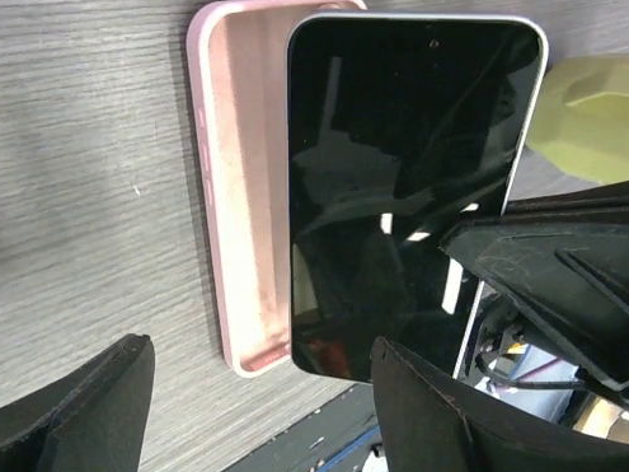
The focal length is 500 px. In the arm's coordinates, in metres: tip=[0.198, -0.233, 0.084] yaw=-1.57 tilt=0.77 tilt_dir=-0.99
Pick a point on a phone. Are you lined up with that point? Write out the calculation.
Phone: at (412, 104)
Spot straight below the gripper: (148, 266)
Error right in the image ≈ 0.065 m
Error up in the image ≈ 0.063 m
Image right, in the arm's axes = (cos(yaw), sin(yaw)) = (cos(-1.57), sin(-1.57)) = (0.001, -1.000)
Image up, in the arm's axes = (-sin(yaw), cos(yaw)) = (1.000, 0.001)
Move = error right × image right + error up × image up = 0.065 × (0.001, -1.000) + 0.063 × (1.000, 0.001) = (0.063, -0.065) m
Goal = tip + move = (0.198, -0.233) + (0.063, -0.065) = (0.261, -0.298) m
Distance to move = √(0.063² + (-0.065)²) = 0.091 m
Lined up (within 0.02 m)? 0.091 ≥ 0.02, so no
